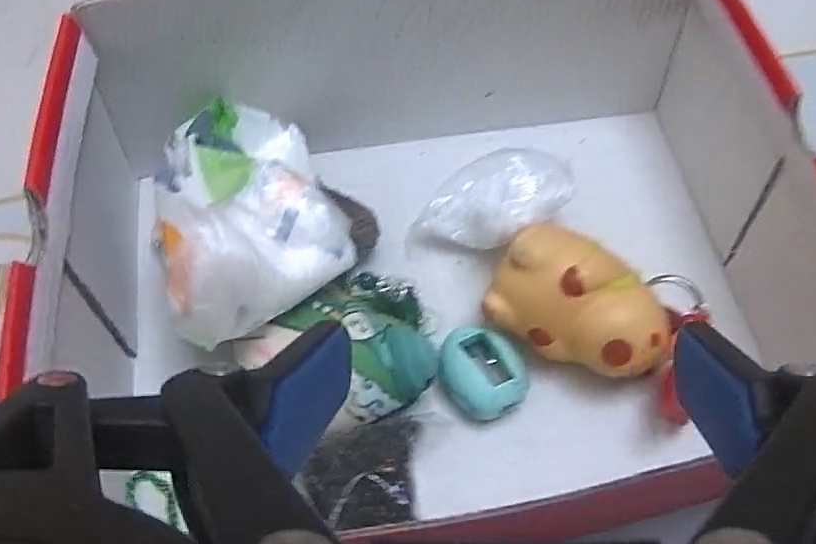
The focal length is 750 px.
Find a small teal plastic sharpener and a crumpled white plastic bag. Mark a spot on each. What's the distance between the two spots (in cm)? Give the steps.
Small teal plastic sharpener: pixel (482, 371), depth: about 27.0 cm
Crumpled white plastic bag: pixel (243, 219), depth: about 24.1 cm
Offset across the image: about 9.9 cm
Depth offset = 27.0 - 24.1 = 2.9 cm
Straight-line distance = sqrt(offset across the image^2 + depth offset^2) = sqrt(9.9^2 + 2.9^2) = 10.3 cm
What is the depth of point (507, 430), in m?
0.273
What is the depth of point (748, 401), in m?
0.106
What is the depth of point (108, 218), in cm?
27.1
